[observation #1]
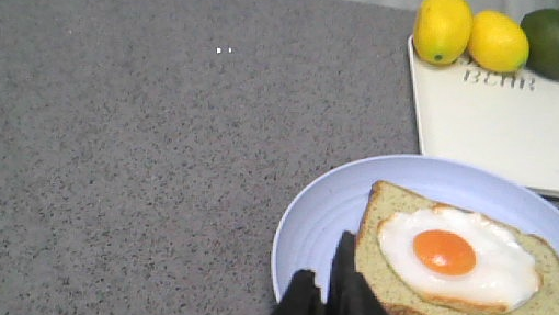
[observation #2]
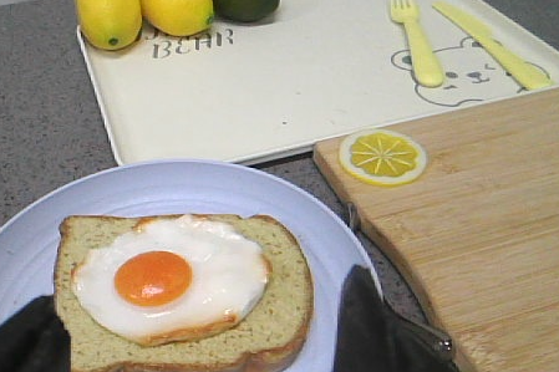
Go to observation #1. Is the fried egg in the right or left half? Right.
